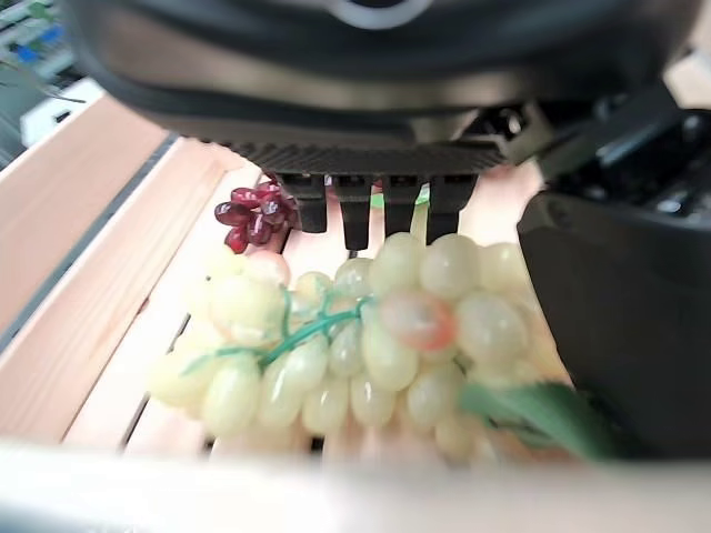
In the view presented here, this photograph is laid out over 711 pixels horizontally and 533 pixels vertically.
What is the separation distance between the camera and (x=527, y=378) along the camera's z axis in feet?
0.30

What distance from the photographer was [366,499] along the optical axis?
9.5 centimetres

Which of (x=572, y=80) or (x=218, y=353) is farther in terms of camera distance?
(x=218, y=353)

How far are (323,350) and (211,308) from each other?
0.04m

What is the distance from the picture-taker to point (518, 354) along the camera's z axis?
0.309 feet

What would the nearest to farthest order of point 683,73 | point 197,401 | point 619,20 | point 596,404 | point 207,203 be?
point 619,20 → point 596,404 → point 197,401 → point 683,73 → point 207,203

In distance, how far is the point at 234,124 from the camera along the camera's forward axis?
0.184 ft

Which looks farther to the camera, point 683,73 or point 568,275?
point 683,73

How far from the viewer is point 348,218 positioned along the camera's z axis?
0.441 feet

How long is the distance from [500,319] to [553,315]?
0.78 inches

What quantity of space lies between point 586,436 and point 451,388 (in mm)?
38

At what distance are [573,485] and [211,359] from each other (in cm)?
11.1

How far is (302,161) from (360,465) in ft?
0.33

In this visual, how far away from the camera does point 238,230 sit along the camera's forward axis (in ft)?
0.85

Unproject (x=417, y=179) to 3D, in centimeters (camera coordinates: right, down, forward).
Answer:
(1.4, -3.1, 10.5)

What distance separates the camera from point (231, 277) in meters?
0.13

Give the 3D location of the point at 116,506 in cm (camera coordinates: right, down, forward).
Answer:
(-8.0, 7.2, 10.2)

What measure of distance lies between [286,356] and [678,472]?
0.11 m

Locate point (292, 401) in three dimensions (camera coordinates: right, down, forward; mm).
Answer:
(-27, 43, 114)

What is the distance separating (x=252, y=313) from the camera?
11.7 centimetres

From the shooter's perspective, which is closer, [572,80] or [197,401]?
[572,80]

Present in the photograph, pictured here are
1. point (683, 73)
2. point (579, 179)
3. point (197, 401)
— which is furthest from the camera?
point (683, 73)

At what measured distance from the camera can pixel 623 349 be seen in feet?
0.23
